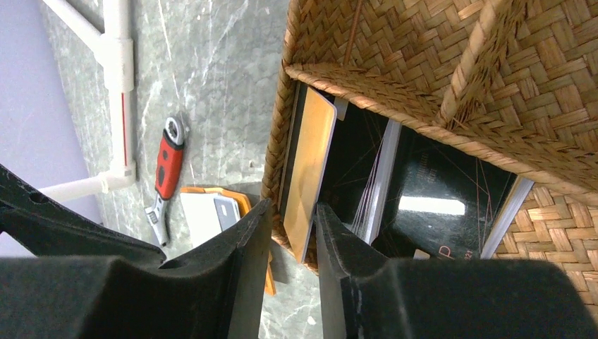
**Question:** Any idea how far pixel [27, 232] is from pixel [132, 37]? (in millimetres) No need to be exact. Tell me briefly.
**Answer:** approx 292 millimeters

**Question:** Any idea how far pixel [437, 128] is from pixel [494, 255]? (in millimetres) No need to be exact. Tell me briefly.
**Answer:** approx 99 millimeters

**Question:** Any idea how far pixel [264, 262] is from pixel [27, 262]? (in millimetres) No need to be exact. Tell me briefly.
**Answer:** approx 93 millimeters

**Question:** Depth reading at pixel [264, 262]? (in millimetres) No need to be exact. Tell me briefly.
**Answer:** Maybe 121 millimeters.

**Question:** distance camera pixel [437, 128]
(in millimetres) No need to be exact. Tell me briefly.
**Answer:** Close to 111 millimeters.

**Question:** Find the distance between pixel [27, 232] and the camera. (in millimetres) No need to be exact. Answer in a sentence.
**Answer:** It's 179 millimeters away.

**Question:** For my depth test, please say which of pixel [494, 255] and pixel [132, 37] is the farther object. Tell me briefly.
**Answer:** Pixel [132, 37], I'd say.

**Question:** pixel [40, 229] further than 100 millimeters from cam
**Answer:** Yes

